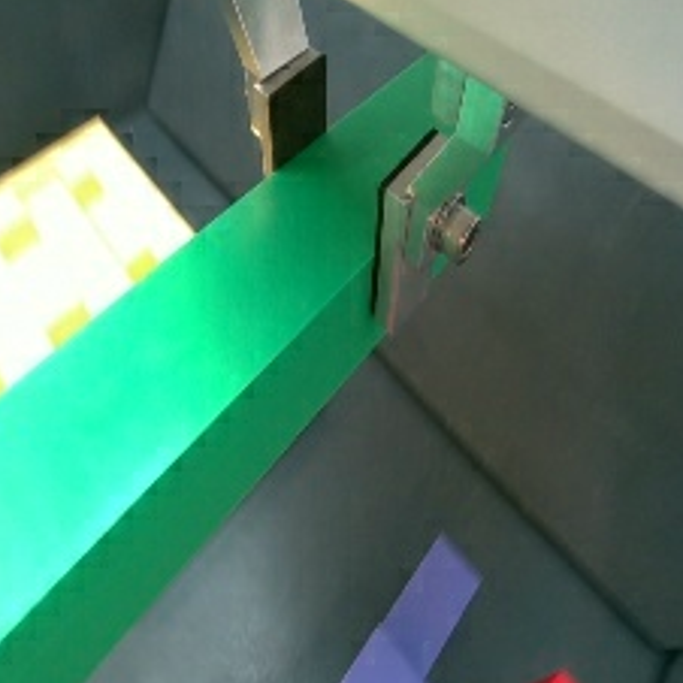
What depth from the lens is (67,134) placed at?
512mm

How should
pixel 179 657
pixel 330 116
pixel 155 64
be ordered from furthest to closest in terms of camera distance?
pixel 155 64
pixel 330 116
pixel 179 657

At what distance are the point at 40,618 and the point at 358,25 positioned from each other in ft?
1.366

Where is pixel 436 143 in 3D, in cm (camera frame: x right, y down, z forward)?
(2.6, -4.1, 13.1)

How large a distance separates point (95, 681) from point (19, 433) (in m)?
0.262

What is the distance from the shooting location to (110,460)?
0.338 feet

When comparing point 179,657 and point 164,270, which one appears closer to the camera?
point 164,270

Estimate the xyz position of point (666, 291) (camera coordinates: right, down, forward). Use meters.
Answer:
(0.208, -0.024, 0.311)

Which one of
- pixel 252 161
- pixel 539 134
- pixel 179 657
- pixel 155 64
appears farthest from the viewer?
pixel 155 64

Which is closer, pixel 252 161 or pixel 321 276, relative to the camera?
pixel 321 276

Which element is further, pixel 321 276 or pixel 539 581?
pixel 539 581

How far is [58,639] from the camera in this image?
98 mm

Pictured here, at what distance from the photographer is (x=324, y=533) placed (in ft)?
1.157

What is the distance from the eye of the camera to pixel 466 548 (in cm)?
35.4

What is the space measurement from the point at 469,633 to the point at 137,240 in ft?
1.157

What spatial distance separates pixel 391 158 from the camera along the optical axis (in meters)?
0.160

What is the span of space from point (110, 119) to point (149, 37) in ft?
0.277

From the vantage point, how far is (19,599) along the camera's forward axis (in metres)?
0.088

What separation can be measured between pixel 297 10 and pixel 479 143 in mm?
63

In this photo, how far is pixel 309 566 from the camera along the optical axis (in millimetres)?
341

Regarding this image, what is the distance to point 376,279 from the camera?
0.472 feet

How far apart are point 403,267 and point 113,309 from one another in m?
0.080

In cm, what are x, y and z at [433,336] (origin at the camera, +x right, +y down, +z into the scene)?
(7.5, -0.3, 39.2)
